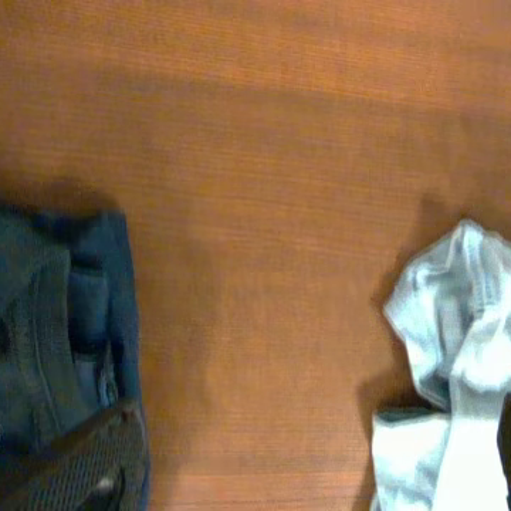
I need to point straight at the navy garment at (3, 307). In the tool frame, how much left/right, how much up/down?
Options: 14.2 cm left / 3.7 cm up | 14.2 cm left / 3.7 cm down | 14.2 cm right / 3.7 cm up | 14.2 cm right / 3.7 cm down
14.2 cm left / 3.7 cm down
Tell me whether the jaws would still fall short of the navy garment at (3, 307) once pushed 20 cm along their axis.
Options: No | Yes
No
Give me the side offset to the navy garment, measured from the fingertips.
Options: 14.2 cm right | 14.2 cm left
14.2 cm left
